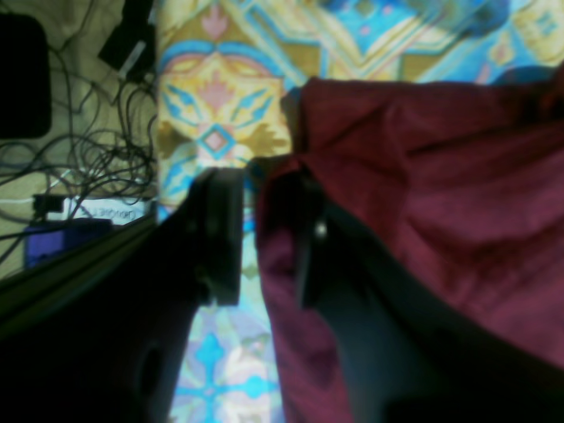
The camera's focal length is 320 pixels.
Question: What's the camera's distance to the t-shirt located at <473, 205>?
Answer: 14.4 centimeters

Question: depth from camera for pixel <224, 329>
Answer: 15.2 centimeters

Question: Looking at this photo, is pixel <245, 406> or pixel <178, 150> farther from where the picture was taken?
Answer: Pixel <245, 406>

Question: Camera distance of pixel <211, 355>?
Answer: 15.3 centimeters

